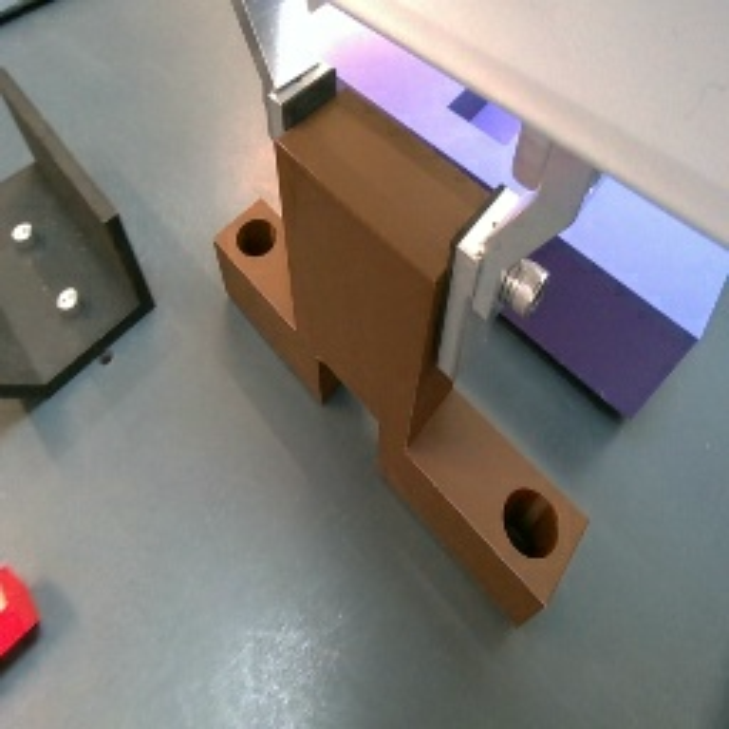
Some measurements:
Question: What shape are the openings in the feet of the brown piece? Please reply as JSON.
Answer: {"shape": "round"}

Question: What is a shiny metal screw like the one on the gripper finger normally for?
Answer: Fastening parts together

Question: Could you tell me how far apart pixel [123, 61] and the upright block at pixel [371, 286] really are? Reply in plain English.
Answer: The distance from pixel [123, 61] to the upright block at pixel [371, 286] is 302 mm.

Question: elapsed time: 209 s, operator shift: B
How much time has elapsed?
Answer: 209 s

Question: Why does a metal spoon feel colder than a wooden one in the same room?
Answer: Metal conducts heat away from your hand faster than wood does.

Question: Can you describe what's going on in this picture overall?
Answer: A gripper's metal fingers are positioned on either side of a brown block-like part standing on a grey-blue surface. A purple-blue object sits behind it, and a dark angled piece is off to the left. A bit of something red shows at the left edge.

